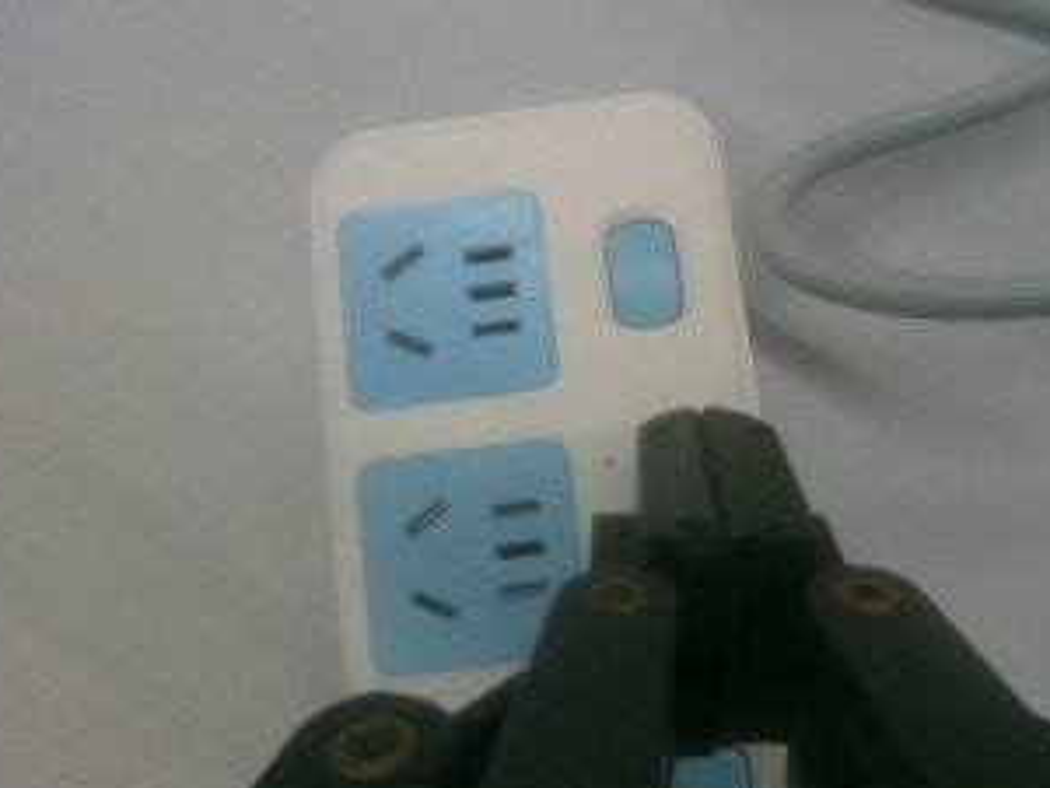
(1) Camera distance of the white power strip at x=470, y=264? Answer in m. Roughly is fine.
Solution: Roughly 0.13 metres.
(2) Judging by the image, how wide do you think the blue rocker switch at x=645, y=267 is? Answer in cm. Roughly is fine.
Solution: 1 centimetre or so.
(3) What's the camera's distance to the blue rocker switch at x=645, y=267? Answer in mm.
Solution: Looks like 125 millimetres.
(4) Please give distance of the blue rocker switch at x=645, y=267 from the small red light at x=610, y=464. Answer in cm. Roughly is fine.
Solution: Just about 3 centimetres.
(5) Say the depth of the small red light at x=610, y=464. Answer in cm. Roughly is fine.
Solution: Depth: 12 centimetres.
